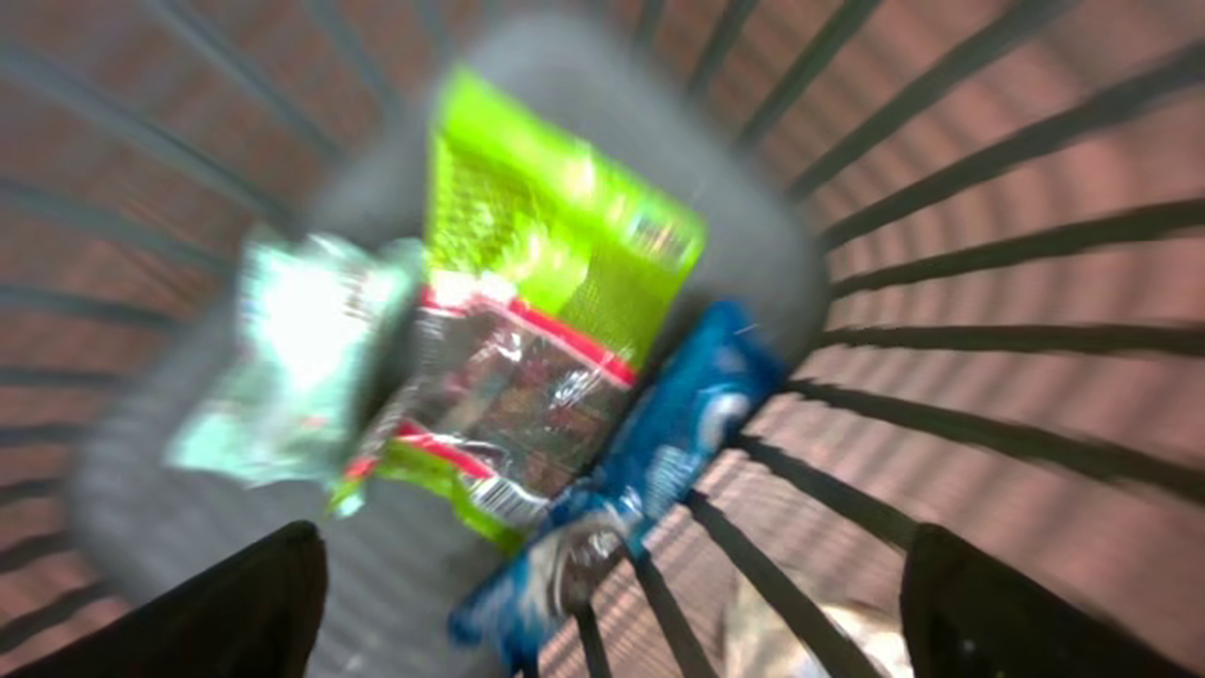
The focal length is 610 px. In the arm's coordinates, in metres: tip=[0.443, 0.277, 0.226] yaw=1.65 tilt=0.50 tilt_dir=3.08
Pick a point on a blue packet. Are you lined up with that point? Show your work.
Blue packet: at (722, 375)
Going straight down, the gripper lands at: (570, 427)
Gap right in the picture ≈ 0.065 m
Gap up in the picture ≈ 0.025 m
Picture right, in the arm's axes = (cos(yaw), sin(yaw)) = (cos(1.65), sin(1.65)) = (-0.079, 0.997)
Picture up, in the arm's axes = (-sin(yaw), cos(yaw)) = (-0.997, -0.079)
Move = gap right · picture right + gap up · picture up = 0.065 · (-0.079, 0.997) + 0.025 · (-0.997, -0.079) = (-0.030, 0.063) m
New position = tip + move = (0.443, 0.277) + (-0.030, 0.063) = (0.413, 0.340) m
Distance to move = √((-0.030)² + 0.063²) = 0.070 m
Lined up (within 0.02 m)? 0.070 ≥ 0.02, so no
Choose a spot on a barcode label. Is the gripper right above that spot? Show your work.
Barcode label: at (499, 498)
Going straight down, the gripper lands at: (570, 427)
Gap right in the picture ≈ -0.032 m
Gap up in the picture ≈ -0.033 m
Picture right, in the arm's axes = (cos(yaw), sin(yaw)) = (cos(1.65), sin(1.65)) = (-0.079, 0.997)
Picture up, in the arm's axes = (-sin(yaw), cos(yaw)) = (-0.997, -0.079)
Move = gap right · picture right + gap up · picture up = -0.032 · (-0.079, 0.997) + (-0.033) · (-0.997, -0.079) = (0.035, -0.029) m
New position = tip + move = (0.443, 0.277) + (0.035, -0.029) = (0.478, 0.248) m
Distance to move = √(0.035² + (-0.029)²) = 0.045 m
Lined up (within 0.02 m)? 0.045 ≥ 0.02, so no
